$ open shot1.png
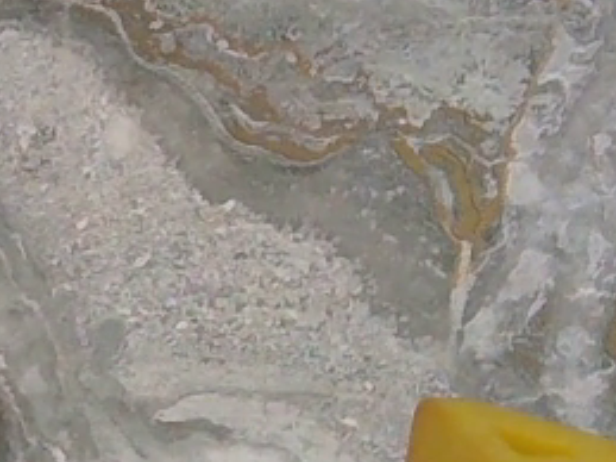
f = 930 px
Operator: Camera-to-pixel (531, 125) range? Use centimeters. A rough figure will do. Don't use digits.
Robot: twenty-one centimetres
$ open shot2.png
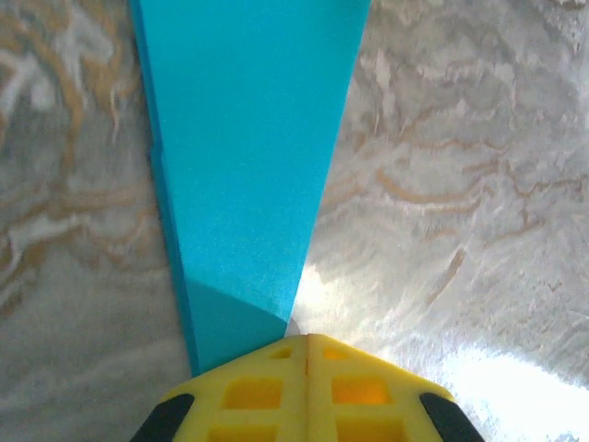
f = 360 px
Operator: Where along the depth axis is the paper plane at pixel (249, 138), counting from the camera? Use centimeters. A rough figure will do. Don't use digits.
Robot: eight centimetres
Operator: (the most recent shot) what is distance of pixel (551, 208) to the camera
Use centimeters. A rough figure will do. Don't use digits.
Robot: sixteen centimetres
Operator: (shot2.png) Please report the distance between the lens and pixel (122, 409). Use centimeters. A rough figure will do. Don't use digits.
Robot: seven centimetres
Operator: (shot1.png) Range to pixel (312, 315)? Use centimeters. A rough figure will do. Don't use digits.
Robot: twenty-three centimetres
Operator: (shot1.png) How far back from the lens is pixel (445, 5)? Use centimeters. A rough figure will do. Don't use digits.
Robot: twenty-two centimetres
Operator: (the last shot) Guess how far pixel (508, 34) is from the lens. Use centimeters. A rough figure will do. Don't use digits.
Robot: twelve centimetres
